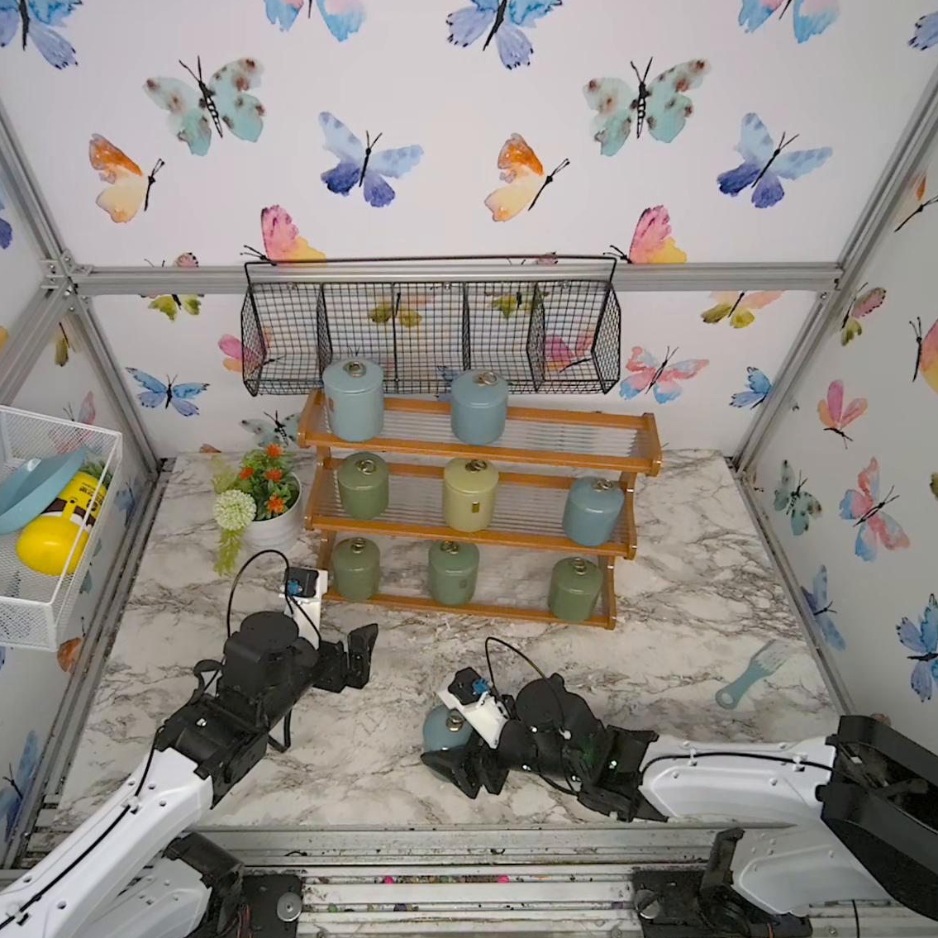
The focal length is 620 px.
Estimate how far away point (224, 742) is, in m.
0.571
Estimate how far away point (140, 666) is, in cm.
96.4
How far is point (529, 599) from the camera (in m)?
1.036
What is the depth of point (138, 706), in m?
0.920
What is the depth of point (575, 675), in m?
0.954
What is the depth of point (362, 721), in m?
0.909
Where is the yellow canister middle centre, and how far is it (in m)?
(469, 483), 0.881 m
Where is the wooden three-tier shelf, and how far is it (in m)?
(531, 524), 0.969 m
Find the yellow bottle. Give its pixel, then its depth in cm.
(54, 542), 70.8 cm
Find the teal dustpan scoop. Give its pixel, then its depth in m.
(26, 492), 0.691 m
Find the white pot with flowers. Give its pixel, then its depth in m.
(261, 512), 1.011 m
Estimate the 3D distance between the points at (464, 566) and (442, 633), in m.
0.122
